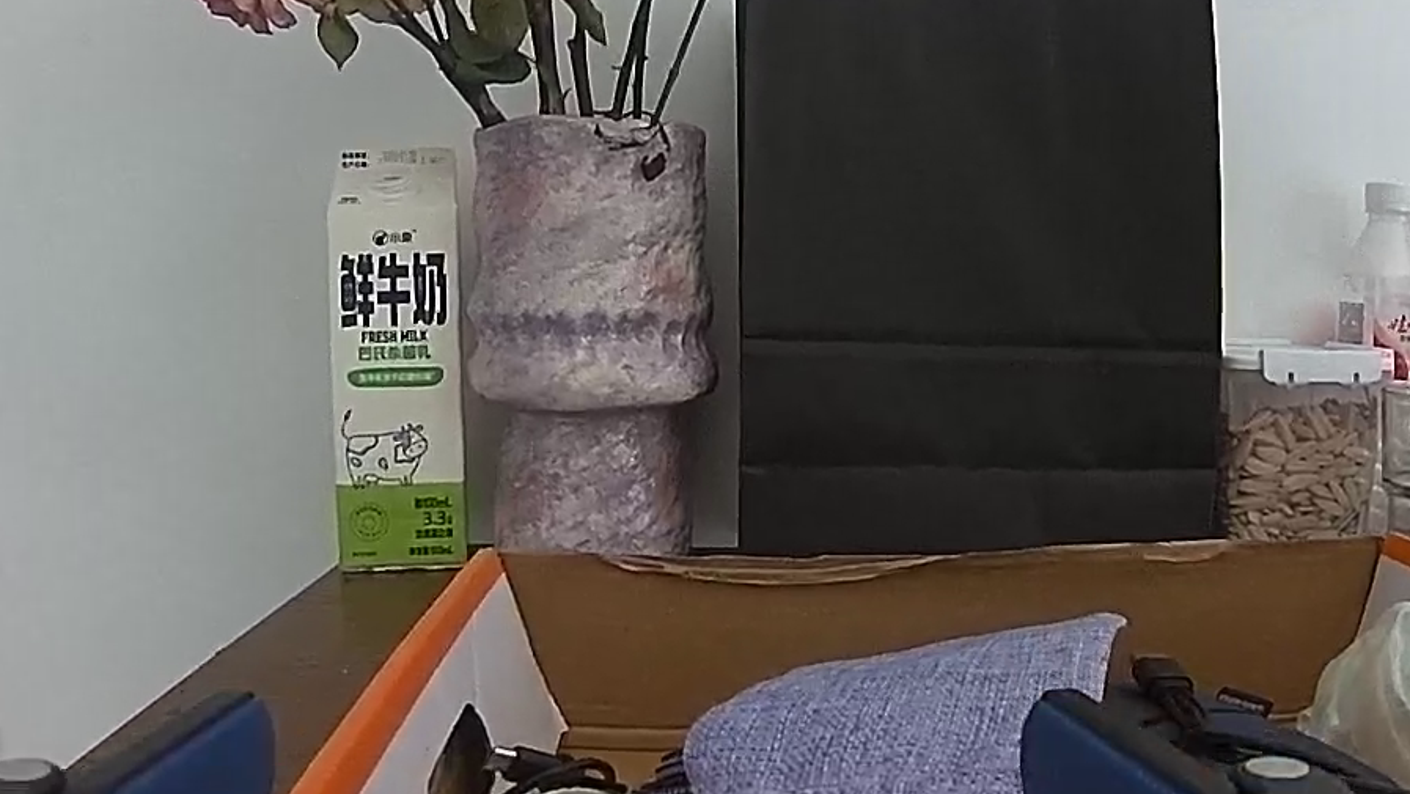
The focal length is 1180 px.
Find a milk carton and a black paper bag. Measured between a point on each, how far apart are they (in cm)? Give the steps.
Milk carton: at (392, 211), depth ~ 61.8 cm
Black paper bag: at (976, 169), depth ~ 57.4 cm
Offset across the image ~ 30.5 cm
Depth offset = 61.8 - 57.4 = 4.4 cm
Straight-line distance = sqrt(offset across the image**2 + depth offset**2) = sqrt(30.5**2 + 4.4**2) = 30.8 cm
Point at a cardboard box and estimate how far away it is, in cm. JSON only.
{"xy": [601, 659], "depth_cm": 38.8}
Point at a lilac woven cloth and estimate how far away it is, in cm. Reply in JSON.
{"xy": [837, 780], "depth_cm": 22.9}
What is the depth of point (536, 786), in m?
0.265
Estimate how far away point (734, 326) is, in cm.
64.7
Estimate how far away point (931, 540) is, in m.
0.584
